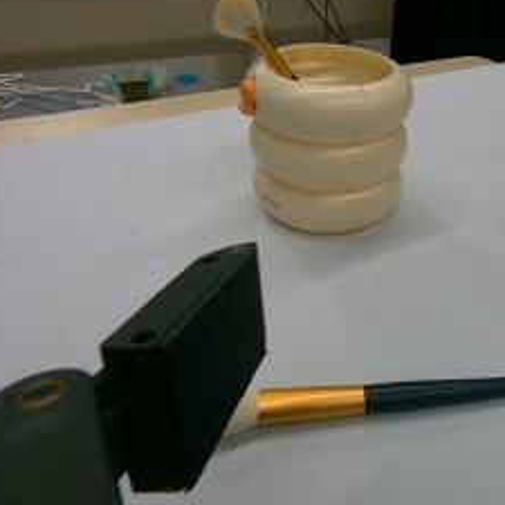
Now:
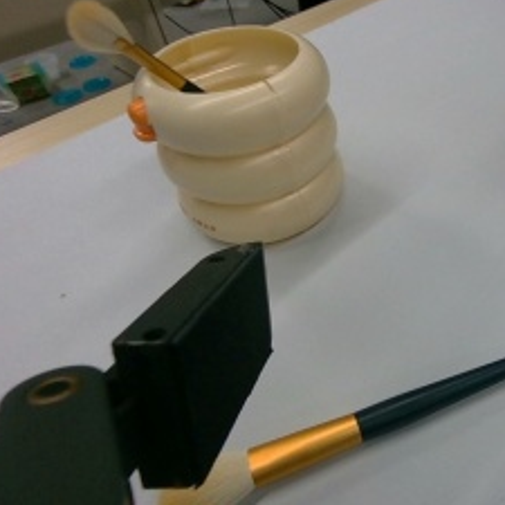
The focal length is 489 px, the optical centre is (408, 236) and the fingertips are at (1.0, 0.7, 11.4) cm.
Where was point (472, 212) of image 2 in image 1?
out of view
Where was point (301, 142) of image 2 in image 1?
[374, 148]
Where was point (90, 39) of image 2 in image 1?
[230, 24]
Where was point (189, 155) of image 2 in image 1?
[277, 135]
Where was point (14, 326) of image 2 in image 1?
[84, 246]
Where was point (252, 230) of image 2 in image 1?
[310, 216]
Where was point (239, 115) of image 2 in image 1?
[331, 108]
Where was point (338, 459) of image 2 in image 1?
[338, 423]
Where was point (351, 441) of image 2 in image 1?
[354, 408]
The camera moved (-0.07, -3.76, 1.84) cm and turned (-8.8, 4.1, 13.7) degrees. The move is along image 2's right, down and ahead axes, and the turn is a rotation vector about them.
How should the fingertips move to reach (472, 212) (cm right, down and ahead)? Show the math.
Match in image 1: out of view, so can't triangulate
Depth ≈ 31.2 cm
Right of the camera = (x − centre x) × depth / focal length = (472 − 408) × 31.2 / 489 = 4.1 cm
Down from the camera = (y − centre y) × depth / focal length = (212 − 236) × 31.2 / 489 = -1.5 cm
From the fingertips = (right, down, depth) − fingertips = (4.1, -1.5, 31.2) − (1.0, 0.7, 11.4) = (3.1, -2.2, 19.8) cm
Between the fingers? no
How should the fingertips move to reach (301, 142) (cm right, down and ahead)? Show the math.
Match in image 1: (374, 148)
Lens distortion: small
Without the rotation = (374, 148) rotated by (8.8, -4.1, -13.7) degrees = (307, 83)
Parallax in y = 83 − 142 = -59 px
Pixels from centre = 83 − 236 = -153 px
Depth = (focal length × move down − pixels from centre × move ahead) / parallax = (489 × (-3.76) − (-153) × 1.84) / (-59) = (-1838.64 − (-281.52)) / (-59) = -1557.12 / (-59) = 26.4 cm
Right of the camera = (x − centre x) × depth / focal length = (301 − 408) × 26.4 / 489 = -5.8 cm
Down from the camera = (y − centre y) × depth / focal length = (142 − 236) × 26.4 / 489 = -5.1 cm
From the fingertips = (right, down, depth) − fingertips = (-5.8, -5.1, 26.4) − (1.0, 0.7, 11.4) = (-6.8, -5.8, 15.0) cm
Between the fingers? no
